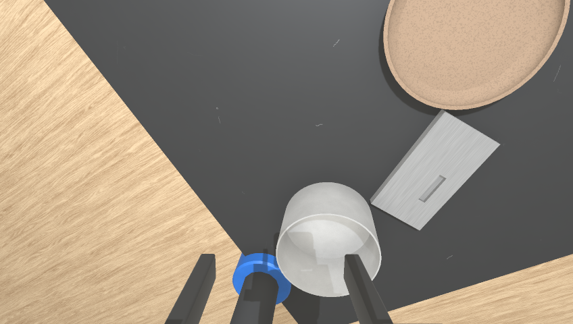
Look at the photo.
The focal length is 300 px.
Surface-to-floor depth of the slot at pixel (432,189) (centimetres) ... 0.5 centimeters
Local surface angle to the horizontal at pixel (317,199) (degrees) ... 90 degrees
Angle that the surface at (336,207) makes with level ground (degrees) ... 90 degrees
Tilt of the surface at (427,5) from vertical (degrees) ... 90 degrees
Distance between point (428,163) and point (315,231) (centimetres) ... 17.0 centimeters
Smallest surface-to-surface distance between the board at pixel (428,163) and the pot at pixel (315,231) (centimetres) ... 0.5 centimeters
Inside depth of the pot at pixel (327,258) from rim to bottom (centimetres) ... 6.7 centimeters
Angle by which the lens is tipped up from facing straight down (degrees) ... 24 degrees
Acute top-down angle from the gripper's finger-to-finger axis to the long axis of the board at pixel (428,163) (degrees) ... 62 degrees
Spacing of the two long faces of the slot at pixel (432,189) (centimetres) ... 0.9 centimeters
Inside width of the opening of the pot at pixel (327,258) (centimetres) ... 11.7 centimeters
